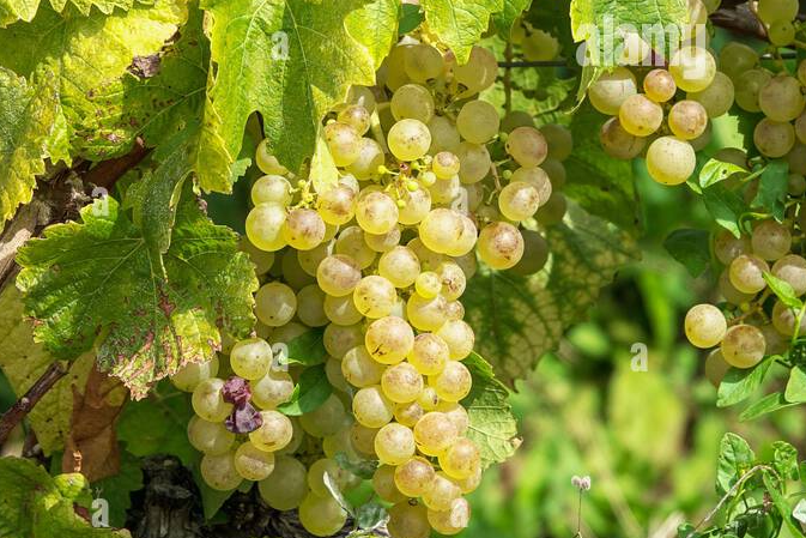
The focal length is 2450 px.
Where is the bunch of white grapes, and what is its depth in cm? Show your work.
Location: (381, 297)
Edges: (302, 521), (474, 49)
Span in pixels = sqrt((474 - 302)^2 + (521 - 49)^2) = 502 px
Real span ≈ 16.3 cm
Distance = focal length * real span / span in pixels = 2450 * 16.3 / 502 = 79.6 cm
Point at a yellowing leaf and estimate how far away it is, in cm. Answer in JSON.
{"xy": [283, 13], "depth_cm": 75.2}
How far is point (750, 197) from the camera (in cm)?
81.7
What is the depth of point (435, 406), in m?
0.790
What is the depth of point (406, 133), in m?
0.776
